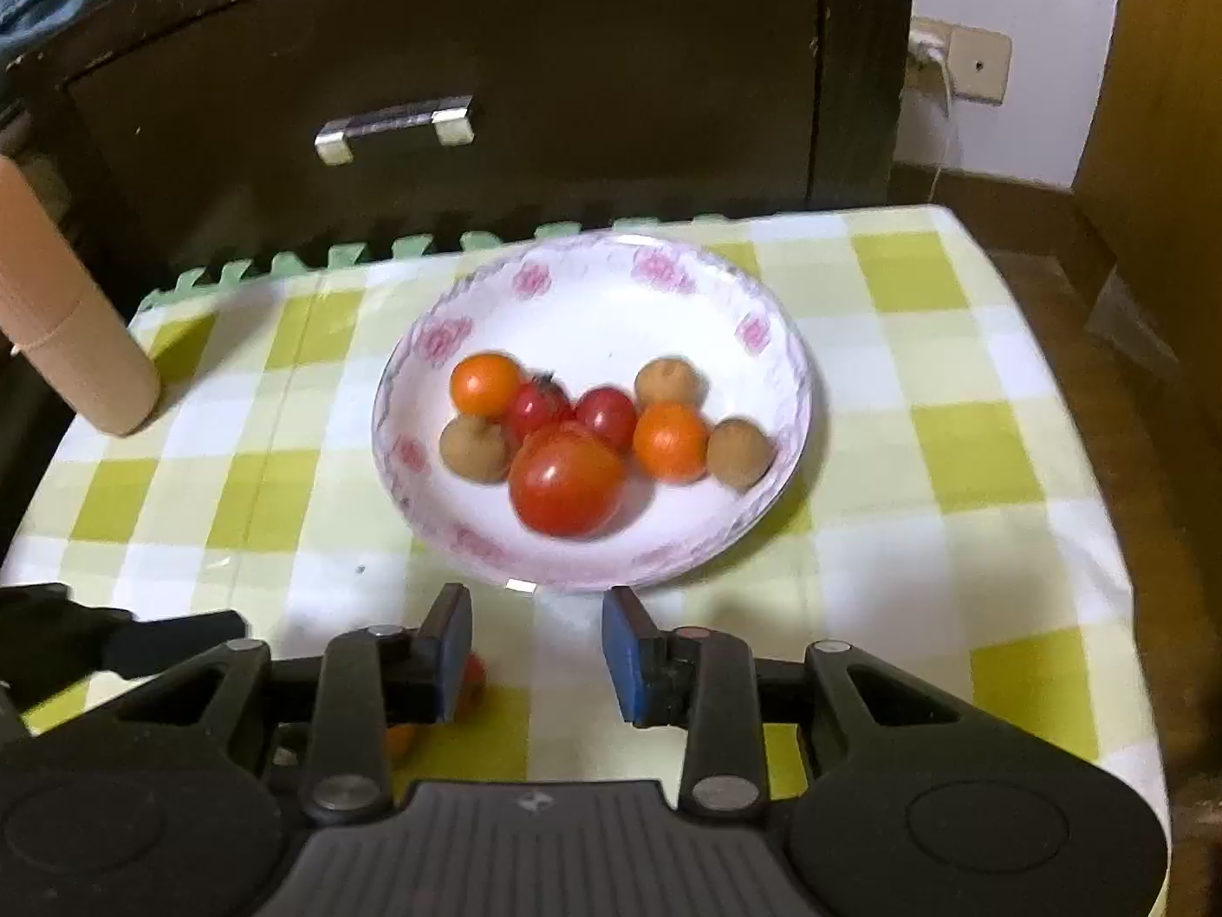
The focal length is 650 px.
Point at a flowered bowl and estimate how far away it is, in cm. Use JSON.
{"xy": [781, 405], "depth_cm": 24.3}
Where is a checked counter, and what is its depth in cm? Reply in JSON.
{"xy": [963, 457], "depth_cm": 23.5}
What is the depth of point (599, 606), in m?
0.241
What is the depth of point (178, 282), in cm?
42.2
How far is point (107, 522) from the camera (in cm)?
30.8
